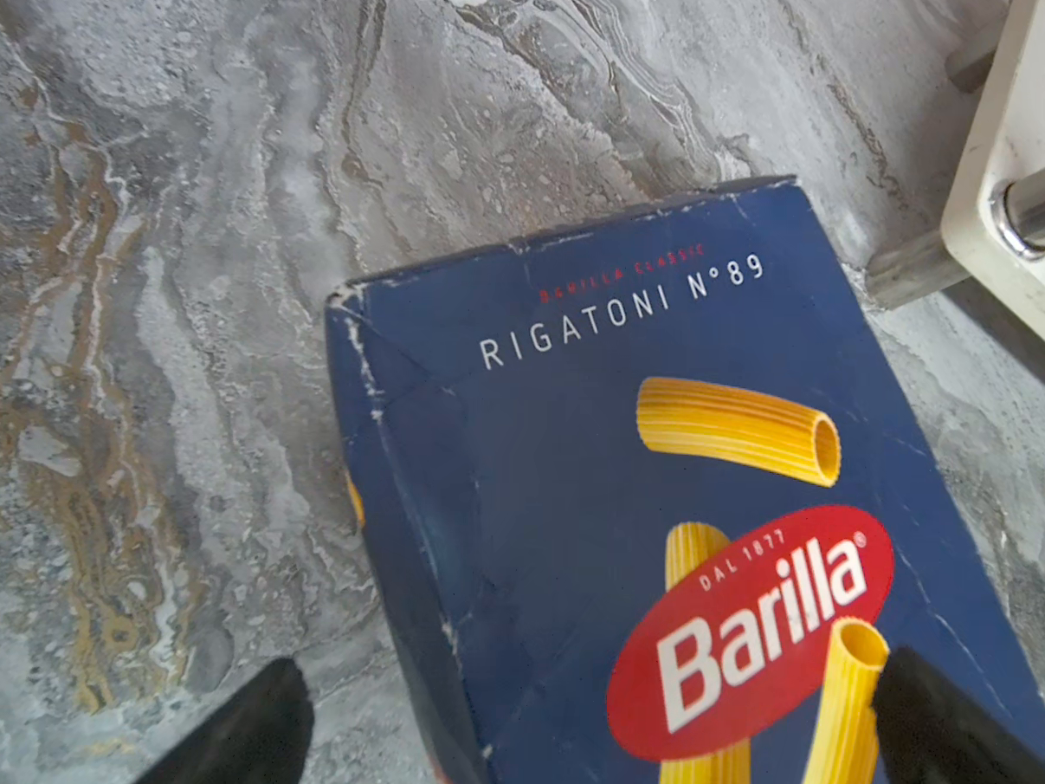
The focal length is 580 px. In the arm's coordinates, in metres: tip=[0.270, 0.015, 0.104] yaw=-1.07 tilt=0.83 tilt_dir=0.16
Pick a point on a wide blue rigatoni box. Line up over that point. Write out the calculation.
Wide blue rigatoni box: at (584, 467)
Going straight down, the gripper lands at: (540, 666)
Offset right in the picture ≈ 0.010 m
Offset up in the picture ≈ 0.038 m
Picture right, in the arm's axes = (cos(yaw), sin(yaw)) = (cos(-1.07), sin(-1.07)) = (0.480, -0.877)
Picture up, in the arm's axes = (-sin(yaw), cos(yaw)) = (0.877, 0.480)
Move = offset right · picture right + offset up · picture up = 0.010 · (0.480, -0.877) + 0.038 · (0.877, 0.480) = (0.038, 0.009) m
Target = tip + move = (0.270, 0.015) + (0.038, 0.009) = (0.308, 0.024) m
Length of the move = √(0.038² + 0.009²) = 0.039 m
Already lined up (within 0.02 m)? 0.039 ≥ 0.02, so no
